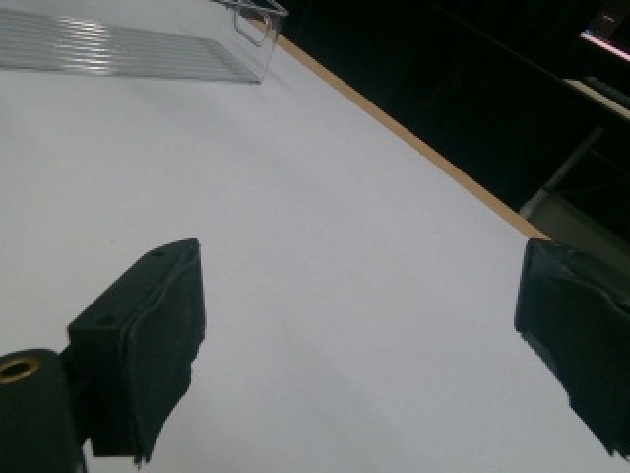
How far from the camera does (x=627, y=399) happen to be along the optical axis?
66 mm

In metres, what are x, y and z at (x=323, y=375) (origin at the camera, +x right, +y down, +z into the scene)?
(0.004, 0.066, 0.202)

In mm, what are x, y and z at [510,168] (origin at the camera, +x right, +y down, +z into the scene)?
(767, -266, 1659)

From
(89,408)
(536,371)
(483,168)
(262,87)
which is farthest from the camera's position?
(483,168)

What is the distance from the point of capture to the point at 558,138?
1530 mm

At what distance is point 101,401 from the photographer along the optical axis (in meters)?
0.06

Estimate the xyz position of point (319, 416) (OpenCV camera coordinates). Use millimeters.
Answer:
(2, 78, 185)

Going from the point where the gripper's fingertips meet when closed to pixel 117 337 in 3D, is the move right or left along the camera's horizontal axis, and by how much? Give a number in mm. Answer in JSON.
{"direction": "left", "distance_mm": 39}

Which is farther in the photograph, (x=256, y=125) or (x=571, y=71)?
(x=571, y=71)

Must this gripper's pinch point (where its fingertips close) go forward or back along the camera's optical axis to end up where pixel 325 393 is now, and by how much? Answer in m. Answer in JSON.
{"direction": "forward", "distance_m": 0.083}

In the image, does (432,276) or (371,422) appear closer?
(371,422)

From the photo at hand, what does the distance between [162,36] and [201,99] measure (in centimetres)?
11.2

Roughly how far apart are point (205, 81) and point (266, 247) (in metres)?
0.22

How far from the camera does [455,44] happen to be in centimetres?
143.6

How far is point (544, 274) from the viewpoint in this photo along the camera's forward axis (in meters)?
0.09

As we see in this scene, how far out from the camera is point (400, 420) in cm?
19.9

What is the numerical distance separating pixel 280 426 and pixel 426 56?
1.53 meters

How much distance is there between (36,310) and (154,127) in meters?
0.17

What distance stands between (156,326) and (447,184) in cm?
40.8

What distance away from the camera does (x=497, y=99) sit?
1547 millimetres

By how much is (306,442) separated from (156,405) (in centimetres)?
11.9

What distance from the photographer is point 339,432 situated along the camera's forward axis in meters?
0.18

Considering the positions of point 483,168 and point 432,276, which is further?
point 483,168

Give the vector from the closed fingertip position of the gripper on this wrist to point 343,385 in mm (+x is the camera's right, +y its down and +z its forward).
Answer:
(3, 64, 90)

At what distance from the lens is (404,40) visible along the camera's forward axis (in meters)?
1.46

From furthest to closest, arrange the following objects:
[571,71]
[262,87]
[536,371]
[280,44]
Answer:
1. [571,71]
2. [280,44]
3. [262,87]
4. [536,371]

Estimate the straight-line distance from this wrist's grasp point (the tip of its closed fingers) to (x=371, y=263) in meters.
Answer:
0.17
